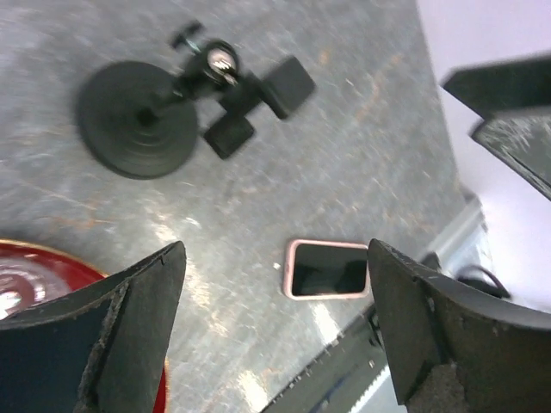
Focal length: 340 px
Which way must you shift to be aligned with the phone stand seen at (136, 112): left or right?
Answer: The phone stand seen at (136, 112) lies to the gripper's left.
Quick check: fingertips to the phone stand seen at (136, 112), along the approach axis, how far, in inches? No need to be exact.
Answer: In the gripper's forward direction, the gap from the tips to the phone stand seen at (136, 112) measures 7 in.
